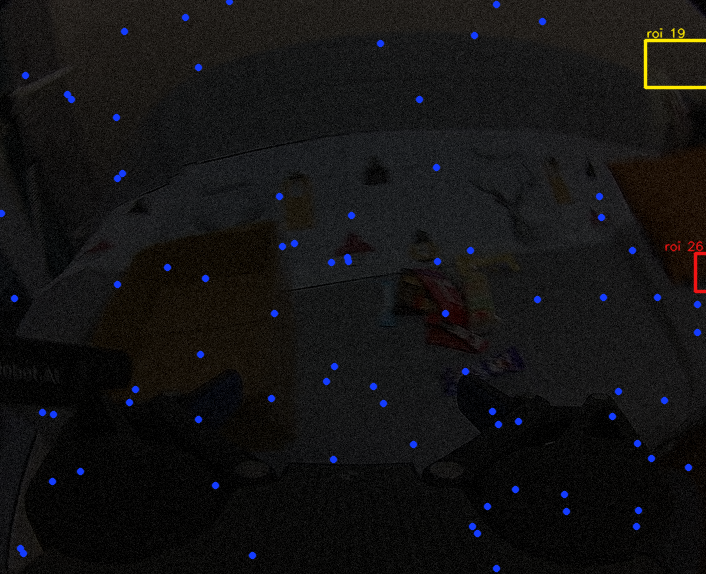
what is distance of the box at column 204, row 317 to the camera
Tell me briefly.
53.0 centimeters or so.
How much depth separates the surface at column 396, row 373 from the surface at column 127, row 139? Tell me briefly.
Roughly 36.2 centimeters.
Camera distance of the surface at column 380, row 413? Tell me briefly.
Roughly 40.9 centimeters.
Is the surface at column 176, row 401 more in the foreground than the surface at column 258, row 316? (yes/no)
Yes.
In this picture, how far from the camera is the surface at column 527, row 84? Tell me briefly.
I'd estimate 61.2 centimeters.
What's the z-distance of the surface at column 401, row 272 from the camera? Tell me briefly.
Roughly 61.0 centimeters.
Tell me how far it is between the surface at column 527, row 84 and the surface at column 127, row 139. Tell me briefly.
Around 119.2 centimeters.
